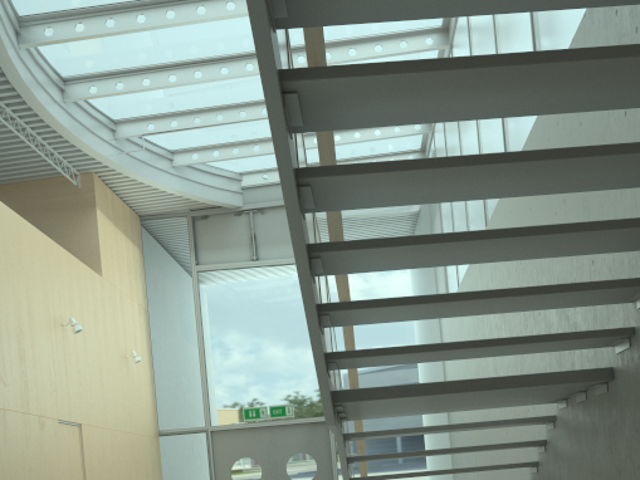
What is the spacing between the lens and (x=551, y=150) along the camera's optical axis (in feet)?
12.6

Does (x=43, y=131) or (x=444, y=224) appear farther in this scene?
(x=444, y=224)

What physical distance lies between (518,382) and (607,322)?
23.1 inches

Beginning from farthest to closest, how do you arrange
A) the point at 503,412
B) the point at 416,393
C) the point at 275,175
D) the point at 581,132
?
the point at 275,175 > the point at 503,412 > the point at 581,132 > the point at 416,393

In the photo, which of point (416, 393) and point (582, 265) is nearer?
point (416, 393)

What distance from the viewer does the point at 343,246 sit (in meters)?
4.29

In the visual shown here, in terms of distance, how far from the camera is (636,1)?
11.1 ft

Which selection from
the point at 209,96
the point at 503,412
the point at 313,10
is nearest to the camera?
the point at 313,10

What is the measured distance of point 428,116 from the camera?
380cm

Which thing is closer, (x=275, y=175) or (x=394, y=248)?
(x=394, y=248)

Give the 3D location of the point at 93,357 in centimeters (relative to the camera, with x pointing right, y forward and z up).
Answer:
(-285, 1382, -151)

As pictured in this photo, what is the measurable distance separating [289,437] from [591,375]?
1213 cm

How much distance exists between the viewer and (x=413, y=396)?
221 inches

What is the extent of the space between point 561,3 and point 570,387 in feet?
9.91

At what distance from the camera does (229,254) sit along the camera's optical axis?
1802cm

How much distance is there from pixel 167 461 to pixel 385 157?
20.1 feet

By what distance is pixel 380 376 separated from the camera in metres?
17.4

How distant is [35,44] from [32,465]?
164 inches

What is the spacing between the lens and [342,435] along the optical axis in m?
7.23

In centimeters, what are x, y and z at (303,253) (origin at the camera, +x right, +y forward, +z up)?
(-6, 417, -6)

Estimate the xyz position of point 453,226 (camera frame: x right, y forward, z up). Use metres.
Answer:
(1.77, 14.41, 0.16)

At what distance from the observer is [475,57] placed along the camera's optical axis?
11.2ft

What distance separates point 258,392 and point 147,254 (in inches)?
113
